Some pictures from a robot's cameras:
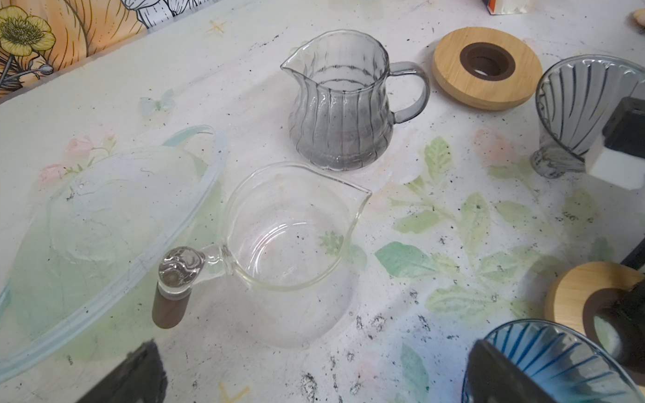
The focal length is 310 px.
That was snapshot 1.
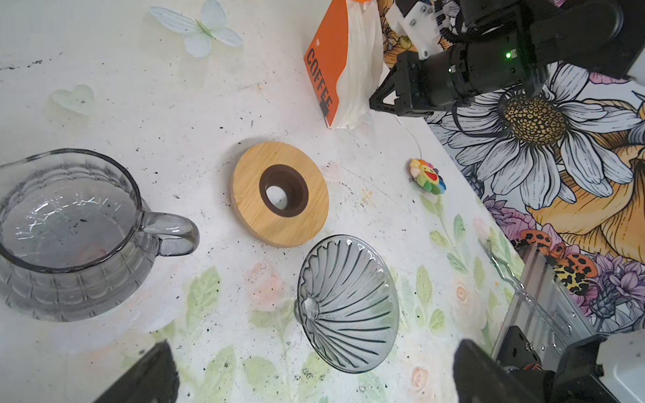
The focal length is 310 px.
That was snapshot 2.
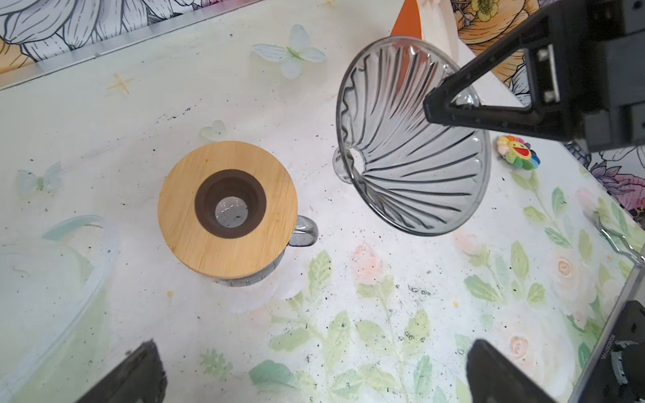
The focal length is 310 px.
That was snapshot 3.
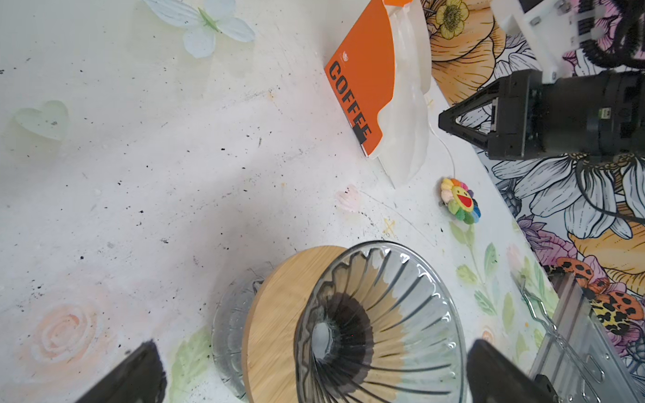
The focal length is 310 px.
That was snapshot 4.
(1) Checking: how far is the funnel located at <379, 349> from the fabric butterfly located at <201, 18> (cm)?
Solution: 35.8 cm.
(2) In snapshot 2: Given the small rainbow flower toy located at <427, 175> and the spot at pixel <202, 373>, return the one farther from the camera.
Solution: The small rainbow flower toy located at <427, 175>.
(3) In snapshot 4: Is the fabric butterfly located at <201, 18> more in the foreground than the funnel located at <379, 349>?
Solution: Nope.
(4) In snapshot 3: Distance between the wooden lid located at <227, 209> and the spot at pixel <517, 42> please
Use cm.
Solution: 24.9 cm.
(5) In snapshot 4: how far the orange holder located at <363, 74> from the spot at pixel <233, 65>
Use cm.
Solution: 14.9 cm.
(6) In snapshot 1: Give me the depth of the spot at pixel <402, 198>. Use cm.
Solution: 31.1 cm.
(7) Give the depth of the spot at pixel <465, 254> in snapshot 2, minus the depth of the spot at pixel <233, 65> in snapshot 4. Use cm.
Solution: 18.6 cm.
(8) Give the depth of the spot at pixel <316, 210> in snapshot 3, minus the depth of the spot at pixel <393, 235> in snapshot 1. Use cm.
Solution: 11.9 cm.
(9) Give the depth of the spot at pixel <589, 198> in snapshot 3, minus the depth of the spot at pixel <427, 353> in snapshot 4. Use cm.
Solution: 35.4 cm.
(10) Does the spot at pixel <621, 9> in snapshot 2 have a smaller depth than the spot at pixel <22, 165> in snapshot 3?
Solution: Yep.
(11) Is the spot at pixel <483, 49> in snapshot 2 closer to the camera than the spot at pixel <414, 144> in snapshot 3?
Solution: Nope.
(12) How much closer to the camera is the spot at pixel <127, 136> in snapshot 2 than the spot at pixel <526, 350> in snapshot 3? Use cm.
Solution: 10.8 cm.
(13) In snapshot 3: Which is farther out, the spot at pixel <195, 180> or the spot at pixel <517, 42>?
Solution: The spot at pixel <195, 180>.
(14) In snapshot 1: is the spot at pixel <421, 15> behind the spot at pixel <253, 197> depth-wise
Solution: Yep.
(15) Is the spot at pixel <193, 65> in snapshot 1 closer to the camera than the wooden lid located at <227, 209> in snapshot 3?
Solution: Nope.
